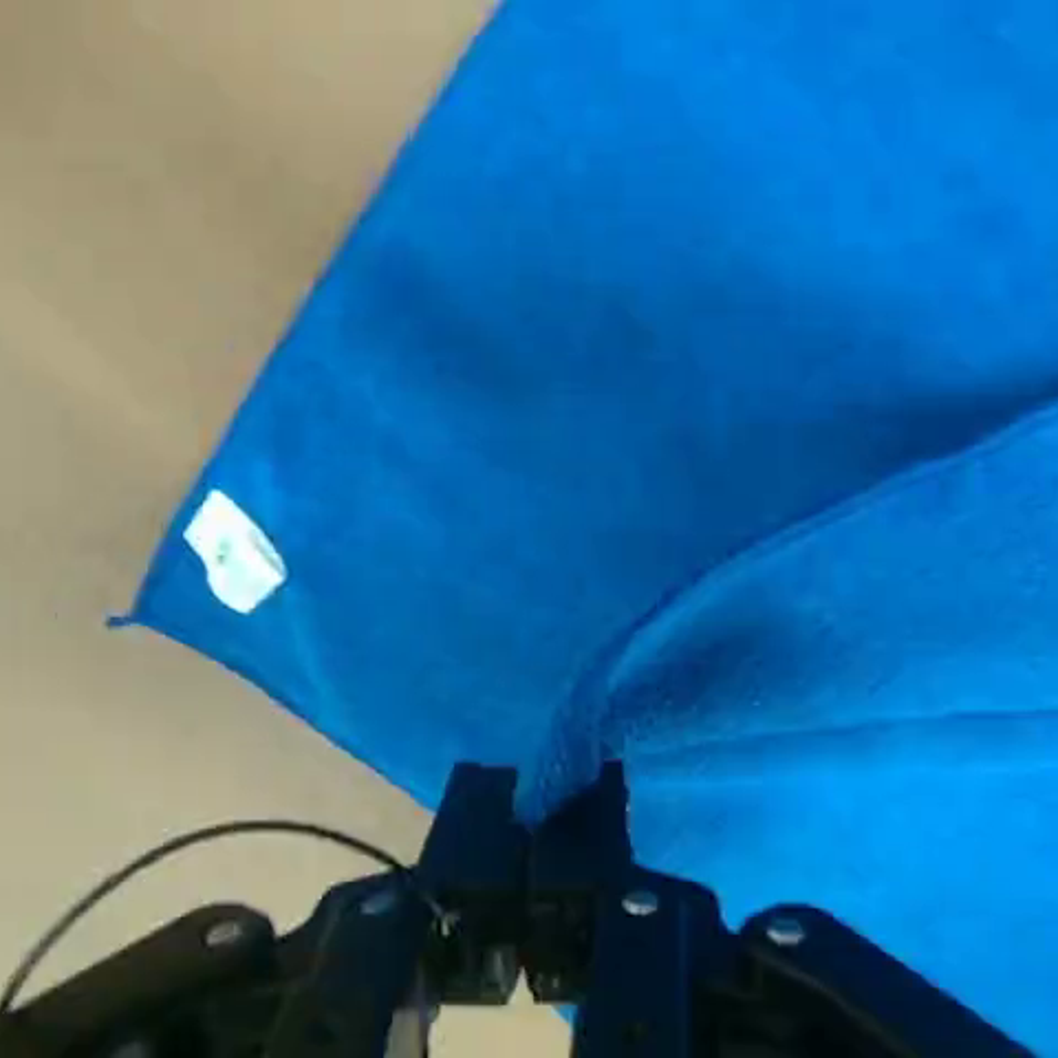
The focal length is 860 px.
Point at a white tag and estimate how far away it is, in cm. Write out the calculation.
Location: (234, 552)
Edges: (194, 518), (270, 594)
Size in pixels = √((270 − 194)² + (594 − 518)²) = 107 px
Actual size ≈ 3.3 cm
Depth = focal length × actual size ÷ size in pixels = 860 × 3.3 ÷ 107 = 26.5 cm
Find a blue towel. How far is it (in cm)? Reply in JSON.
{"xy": [829, 378], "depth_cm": 21.6}
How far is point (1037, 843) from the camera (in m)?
0.25
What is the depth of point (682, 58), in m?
0.19
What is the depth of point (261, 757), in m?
0.30
